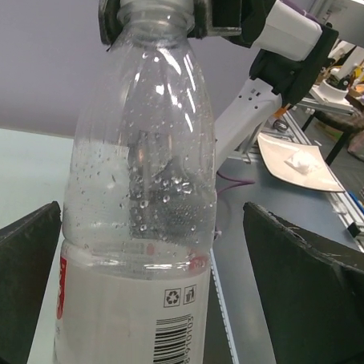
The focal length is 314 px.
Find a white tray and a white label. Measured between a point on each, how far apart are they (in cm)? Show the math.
White tray: at (278, 151), depth ≈ 93.9 cm
White label: at (127, 316), depth ≈ 10.6 cm
Offset across the image ≈ 39.9 cm
Depth offset = 93.9 - 10.6 = 83.3 cm
Straight-line distance = √(offset across the image² + depth offset²) = √(39.9² + 83.3²) = 92.4 cm
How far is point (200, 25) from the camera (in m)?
0.135
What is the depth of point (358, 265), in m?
0.076
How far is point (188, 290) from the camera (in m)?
0.111
